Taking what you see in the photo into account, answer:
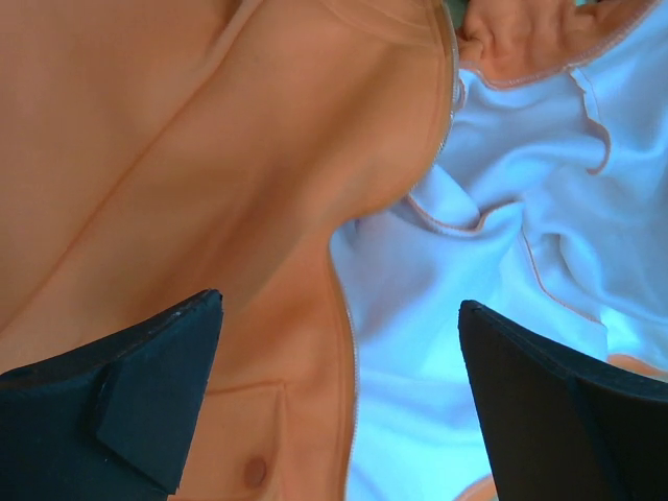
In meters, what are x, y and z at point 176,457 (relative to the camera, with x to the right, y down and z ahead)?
(-0.045, 0.057, 0.112)

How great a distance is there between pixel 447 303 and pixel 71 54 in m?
0.263

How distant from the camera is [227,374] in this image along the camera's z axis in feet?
0.764

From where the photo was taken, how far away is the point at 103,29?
8.60 inches

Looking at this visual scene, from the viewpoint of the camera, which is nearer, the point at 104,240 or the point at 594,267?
the point at 104,240

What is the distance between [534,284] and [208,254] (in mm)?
265

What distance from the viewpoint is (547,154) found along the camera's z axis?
1.010 ft

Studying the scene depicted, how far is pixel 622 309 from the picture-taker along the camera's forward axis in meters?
0.363

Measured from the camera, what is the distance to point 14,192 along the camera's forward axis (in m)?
0.198

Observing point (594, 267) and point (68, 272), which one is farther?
point (594, 267)

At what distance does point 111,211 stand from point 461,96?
239 millimetres

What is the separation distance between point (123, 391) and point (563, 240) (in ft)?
1.103

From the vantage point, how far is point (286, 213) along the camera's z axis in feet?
0.817

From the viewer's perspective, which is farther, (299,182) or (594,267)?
(594,267)

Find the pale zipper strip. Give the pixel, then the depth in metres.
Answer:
(356,365), 0.265 metres

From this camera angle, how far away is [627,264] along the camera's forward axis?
345 mm

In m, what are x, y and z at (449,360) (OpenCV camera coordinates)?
(0.081, 0.079, 0.301)

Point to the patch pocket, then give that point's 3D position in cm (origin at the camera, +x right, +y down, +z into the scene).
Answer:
(245,438), at (-5.5, 10.8, 23.7)

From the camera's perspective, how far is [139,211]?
0.742 ft
